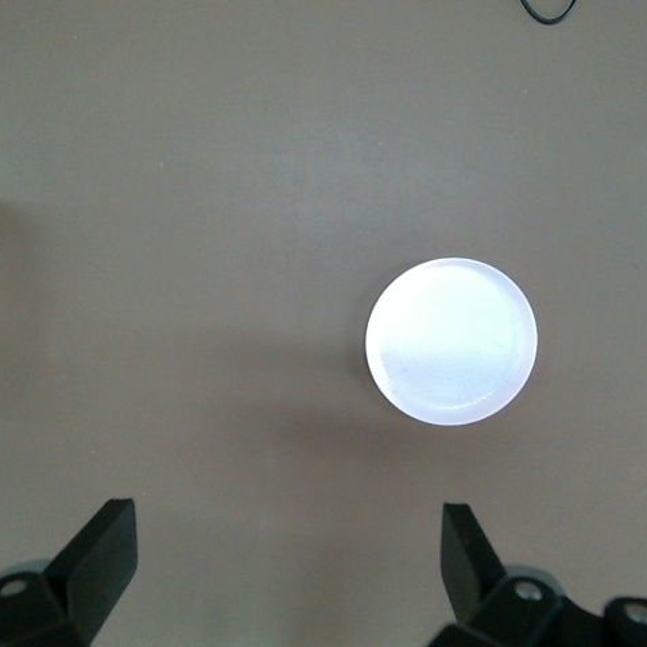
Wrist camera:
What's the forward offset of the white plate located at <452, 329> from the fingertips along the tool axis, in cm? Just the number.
41.8
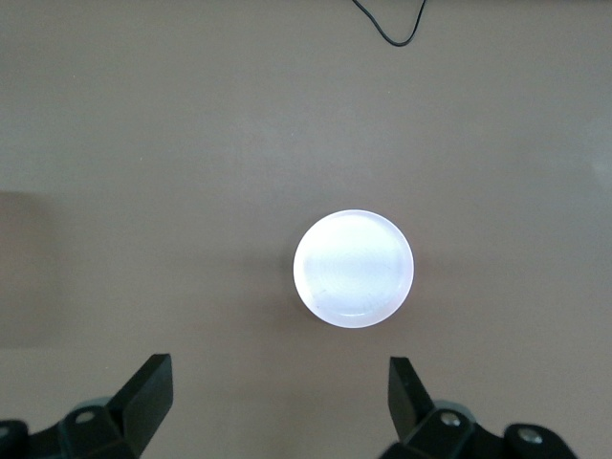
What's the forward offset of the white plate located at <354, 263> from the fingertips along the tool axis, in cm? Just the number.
41.7
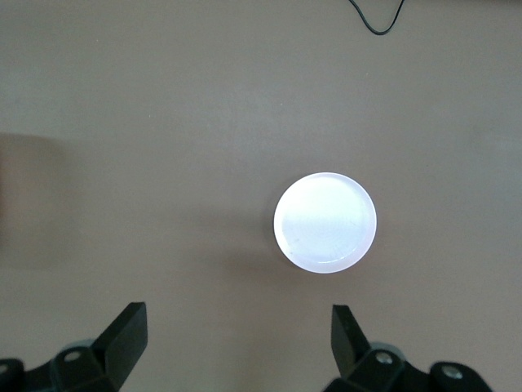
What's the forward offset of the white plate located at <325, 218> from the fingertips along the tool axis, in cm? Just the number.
41.9
